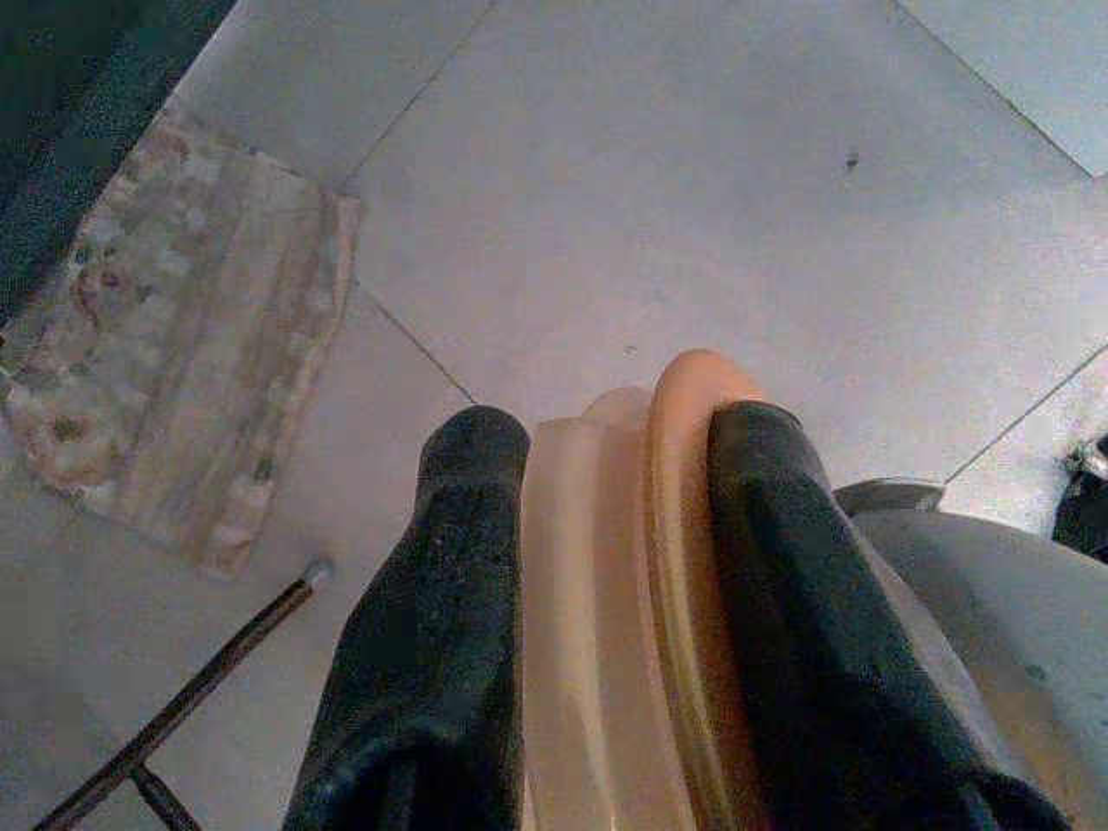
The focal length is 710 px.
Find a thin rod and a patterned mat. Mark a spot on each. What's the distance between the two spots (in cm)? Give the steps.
Thin rod: at (193, 695), depth ≈ 61.3 cm
Patterned mat: at (175, 366), depth ≈ 66.7 cm
Difference in the image plane ≈ 29.4 cm
Depth difference = 66.7 - 61.3 = 5.4 cm
Straight-line distance = sqrt(difference in the image plane^2 + depth difference^2) = sqrt(29.4^2 + 5.4^2) = 29.9 cm
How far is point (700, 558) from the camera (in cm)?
7.3
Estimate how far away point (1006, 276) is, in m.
0.584
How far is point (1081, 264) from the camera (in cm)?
57.6
